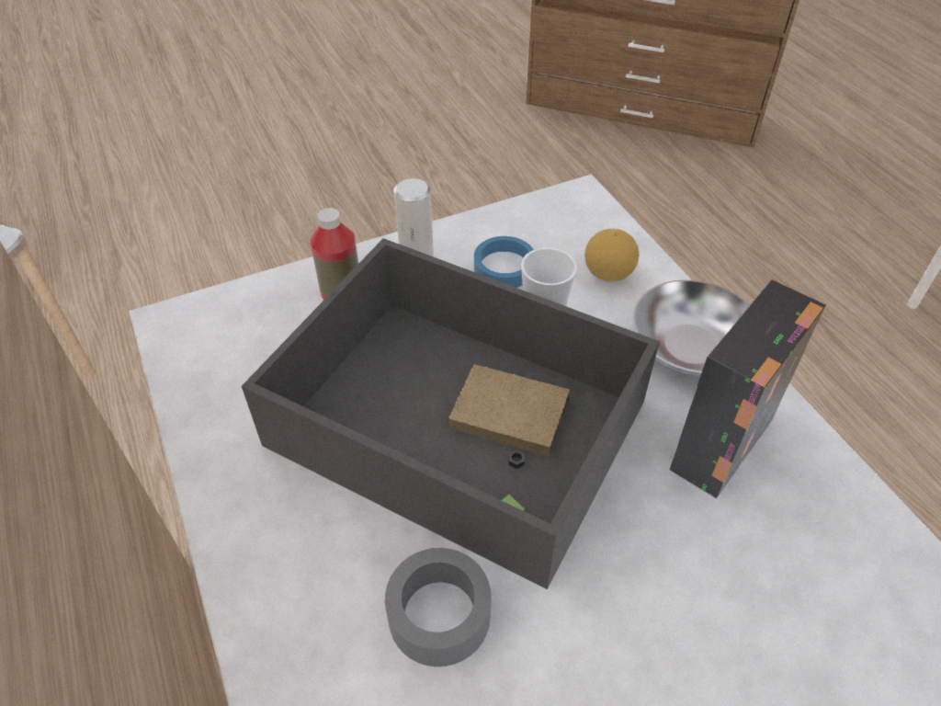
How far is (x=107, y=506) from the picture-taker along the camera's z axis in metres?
1.108

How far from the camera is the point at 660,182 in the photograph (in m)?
2.604

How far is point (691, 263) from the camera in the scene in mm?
2341

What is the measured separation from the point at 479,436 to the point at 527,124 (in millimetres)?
2052

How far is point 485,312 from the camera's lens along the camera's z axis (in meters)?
1.071

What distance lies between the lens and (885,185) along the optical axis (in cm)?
259.0

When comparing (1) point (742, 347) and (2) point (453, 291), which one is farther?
(2) point (453, 291)

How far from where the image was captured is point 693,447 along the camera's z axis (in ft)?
3.027

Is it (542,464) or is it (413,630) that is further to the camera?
(542,464)

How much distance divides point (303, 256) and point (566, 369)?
4.847 ft

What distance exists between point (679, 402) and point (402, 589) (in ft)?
1.480

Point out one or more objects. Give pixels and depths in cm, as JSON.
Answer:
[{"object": "bottle", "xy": [333, 250], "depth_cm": 109.7}]

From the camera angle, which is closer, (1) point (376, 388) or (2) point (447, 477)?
(2) point (447, 477)

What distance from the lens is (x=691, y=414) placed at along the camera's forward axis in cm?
89.0

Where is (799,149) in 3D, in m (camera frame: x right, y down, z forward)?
(1.130, -0.700, 2.726)

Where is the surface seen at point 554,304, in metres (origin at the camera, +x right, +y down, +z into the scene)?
(0.106, -0.061, 1.003)

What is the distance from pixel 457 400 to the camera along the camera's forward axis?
3.357ft

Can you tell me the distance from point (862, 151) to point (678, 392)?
2105mm
